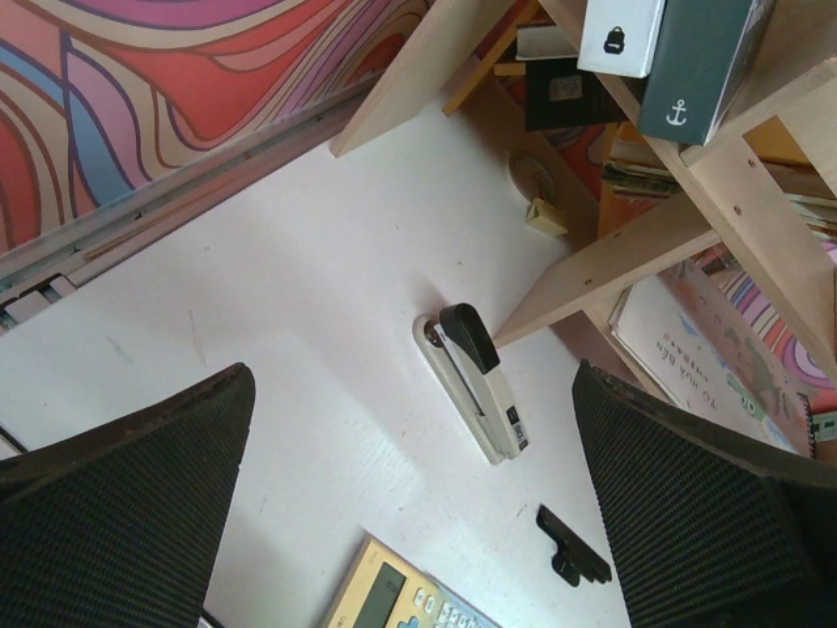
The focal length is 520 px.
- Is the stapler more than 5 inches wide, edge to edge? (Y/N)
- N
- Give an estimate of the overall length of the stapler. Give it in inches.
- approx. 5.7 inches
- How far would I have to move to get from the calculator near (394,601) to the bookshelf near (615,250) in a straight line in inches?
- approx. 14.0 inches
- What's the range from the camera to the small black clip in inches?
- approx. 18.9 inches
